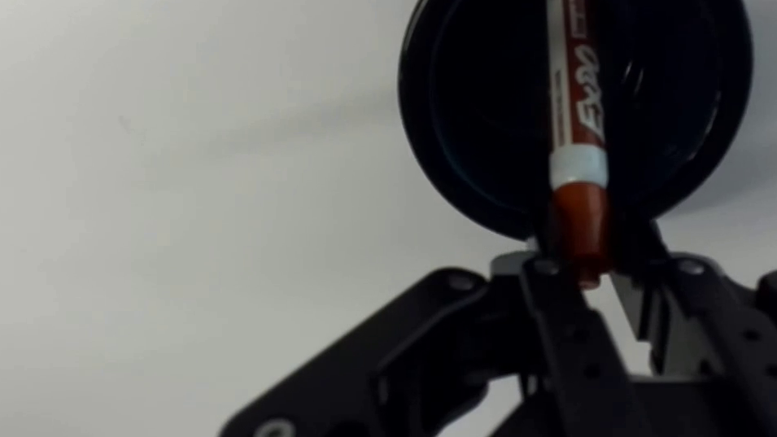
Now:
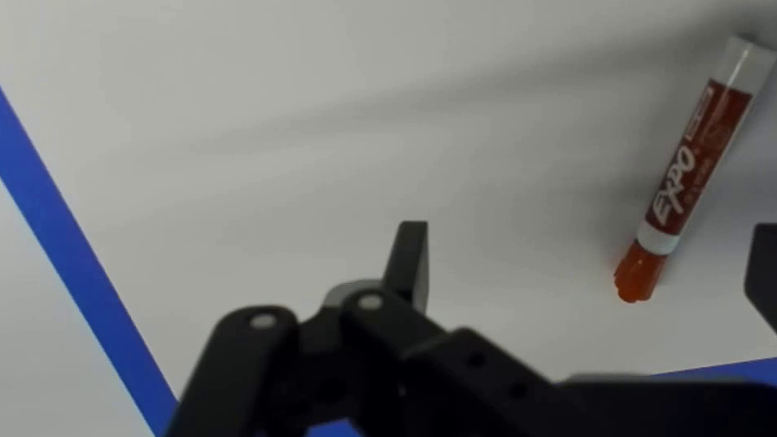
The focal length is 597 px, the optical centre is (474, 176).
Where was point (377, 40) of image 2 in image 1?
[167, 204]
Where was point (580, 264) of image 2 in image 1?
hidden
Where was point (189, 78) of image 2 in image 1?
[11, 246]
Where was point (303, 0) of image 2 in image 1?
[98, 178]
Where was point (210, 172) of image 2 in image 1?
[42, 320]
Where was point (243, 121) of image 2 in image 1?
[64, 276]
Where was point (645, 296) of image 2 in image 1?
hidden
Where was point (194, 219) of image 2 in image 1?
[35, 359]
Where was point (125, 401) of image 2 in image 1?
out of view
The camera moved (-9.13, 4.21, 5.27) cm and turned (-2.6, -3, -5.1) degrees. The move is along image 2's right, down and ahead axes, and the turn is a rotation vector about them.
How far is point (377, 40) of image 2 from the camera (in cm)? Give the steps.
Same point in image 1: (167, 204)
Lens distortion: small
Corrected for the turn = (167, 204) rotated by (2.6, 3, 5.1) degrees = (205, 151)
Shift in x = 205 - 377 = -172 px
Pixels from centre = 205 - 474 = -269 px
Depth = (focal length * move right - pixels from centre * move ahead) / shift = (597 * (-9.13) - (-269) * 5.27) / (-172) = (-5450.61 - (-1417.63)) / (-172) = -4032.98 / (-172) = 23.4 cm
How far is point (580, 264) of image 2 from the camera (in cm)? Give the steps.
Same point in image 1: hidden, so can't triangulate
Estimated depth ≈ 27.4 cm
